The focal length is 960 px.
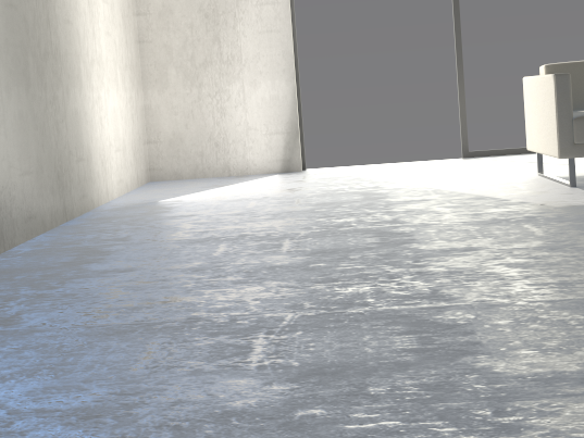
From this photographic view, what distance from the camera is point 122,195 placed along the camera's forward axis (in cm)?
652

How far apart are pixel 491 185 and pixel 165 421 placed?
3.96 metres

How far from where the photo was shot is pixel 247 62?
24.2 ft

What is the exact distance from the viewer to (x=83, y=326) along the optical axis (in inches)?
101

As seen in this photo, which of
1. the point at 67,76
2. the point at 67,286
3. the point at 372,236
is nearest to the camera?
the point at 67,286

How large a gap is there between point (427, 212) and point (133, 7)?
373 centimetres

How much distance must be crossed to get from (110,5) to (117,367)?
15.6ft

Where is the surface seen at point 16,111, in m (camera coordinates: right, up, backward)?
(-1.27, 0.50, -4.38)

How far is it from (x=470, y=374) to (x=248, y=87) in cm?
567

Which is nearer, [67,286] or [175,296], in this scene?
[175,296]

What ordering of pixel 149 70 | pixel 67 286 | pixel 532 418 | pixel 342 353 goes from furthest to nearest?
pixel 149 70, pixel 67 286, pixel 342 353, pixel 532 418

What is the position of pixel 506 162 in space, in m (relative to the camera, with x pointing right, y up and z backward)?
(1.52, 0.41, -6.93)

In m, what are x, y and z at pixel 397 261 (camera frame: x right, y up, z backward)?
(0.35, -0.14, -3.24)

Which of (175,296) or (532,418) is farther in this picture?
(175,296)

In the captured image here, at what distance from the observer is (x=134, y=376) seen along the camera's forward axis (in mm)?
2065

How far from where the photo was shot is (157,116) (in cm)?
746

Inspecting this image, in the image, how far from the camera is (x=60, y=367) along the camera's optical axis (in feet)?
7.14

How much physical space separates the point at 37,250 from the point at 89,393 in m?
2.26

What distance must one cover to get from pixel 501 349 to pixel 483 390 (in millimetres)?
288

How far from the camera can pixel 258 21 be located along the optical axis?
7.34m

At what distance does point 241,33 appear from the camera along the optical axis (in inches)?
290

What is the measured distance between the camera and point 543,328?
2244 millimetres

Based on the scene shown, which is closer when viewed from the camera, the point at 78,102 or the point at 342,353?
the point at 342,353
